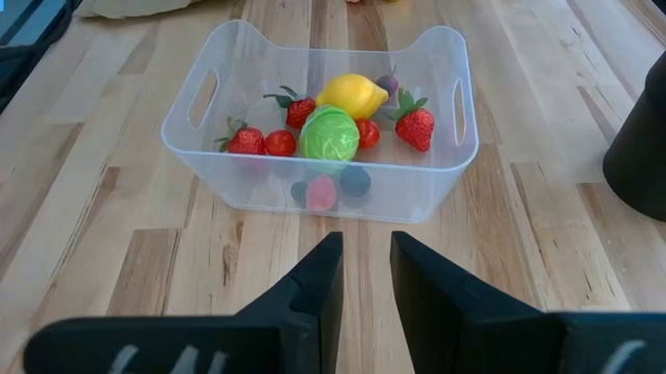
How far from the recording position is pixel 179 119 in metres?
0.236

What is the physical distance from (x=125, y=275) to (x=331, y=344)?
23.3 cm

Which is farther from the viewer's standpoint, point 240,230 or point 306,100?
point 306,100

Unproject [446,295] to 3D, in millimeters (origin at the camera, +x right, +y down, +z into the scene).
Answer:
(21, 21, 65)

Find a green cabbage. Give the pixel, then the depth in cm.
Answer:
(328,135), 25.2 cm

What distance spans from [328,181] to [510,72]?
0.255 m

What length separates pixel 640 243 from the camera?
0.805 feet

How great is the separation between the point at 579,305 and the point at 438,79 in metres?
0.207

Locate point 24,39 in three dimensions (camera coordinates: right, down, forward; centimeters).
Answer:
(-37.4, -17.7, 40.1)

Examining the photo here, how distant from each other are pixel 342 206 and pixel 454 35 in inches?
6.40

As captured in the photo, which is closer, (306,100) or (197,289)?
(197,289)

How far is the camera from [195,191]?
0.284 m

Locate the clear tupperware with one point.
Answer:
(311, 192)

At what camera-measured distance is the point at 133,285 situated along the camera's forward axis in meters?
0.243

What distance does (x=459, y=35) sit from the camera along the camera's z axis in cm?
26.3

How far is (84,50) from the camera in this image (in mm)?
397

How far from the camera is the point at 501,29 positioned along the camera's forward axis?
39.0 centimetres

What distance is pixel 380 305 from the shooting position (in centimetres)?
23.0

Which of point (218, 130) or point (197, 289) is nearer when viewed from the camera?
point (197, 289)
